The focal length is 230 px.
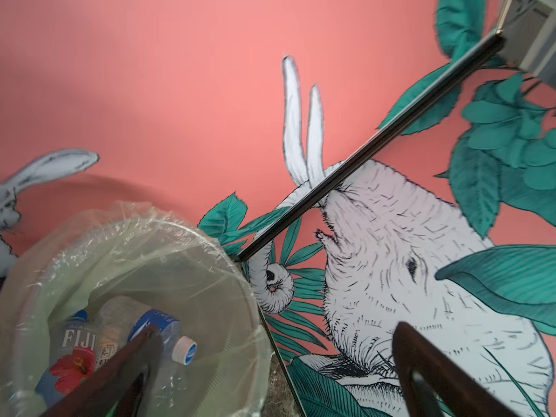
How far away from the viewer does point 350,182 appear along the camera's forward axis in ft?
2.416

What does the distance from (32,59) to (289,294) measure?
78.1 cm

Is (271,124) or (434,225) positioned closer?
(271,124)

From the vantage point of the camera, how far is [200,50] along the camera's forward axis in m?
0.290

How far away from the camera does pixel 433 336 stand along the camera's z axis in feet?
1.937

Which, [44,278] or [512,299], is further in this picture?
[512,299]

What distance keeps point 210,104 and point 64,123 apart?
0.181m

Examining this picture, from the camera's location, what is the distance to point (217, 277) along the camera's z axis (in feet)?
1.242

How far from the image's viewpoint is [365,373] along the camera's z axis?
0.670 metres

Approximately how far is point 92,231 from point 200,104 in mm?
213

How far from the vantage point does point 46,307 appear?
8.15 inches

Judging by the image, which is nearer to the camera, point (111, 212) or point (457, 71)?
point (111, 212)

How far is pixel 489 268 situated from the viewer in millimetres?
542

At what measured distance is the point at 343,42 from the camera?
389mm

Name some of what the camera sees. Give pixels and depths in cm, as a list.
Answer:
- Fiji bottle (74, 343): 29.2 cm
- blue-labelled bottle (168, 335): 35.8 cm

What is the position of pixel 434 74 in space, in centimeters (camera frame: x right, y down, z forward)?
(39.3, -31.5, 58.2)

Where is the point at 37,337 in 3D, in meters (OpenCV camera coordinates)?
(-0.193, 0.097, 0.188)

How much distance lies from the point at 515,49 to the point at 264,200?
2.255 feet
